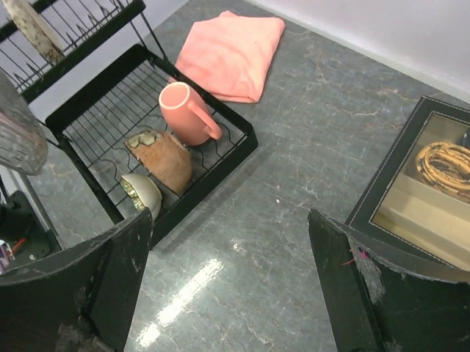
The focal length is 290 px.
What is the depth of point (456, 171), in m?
0.382
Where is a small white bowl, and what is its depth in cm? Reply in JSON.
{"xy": [144, 193], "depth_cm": 47.7}
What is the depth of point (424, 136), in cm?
40.9
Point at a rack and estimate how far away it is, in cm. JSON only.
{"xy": [114, 108], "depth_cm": 68.5}
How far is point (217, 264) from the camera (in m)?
0.479
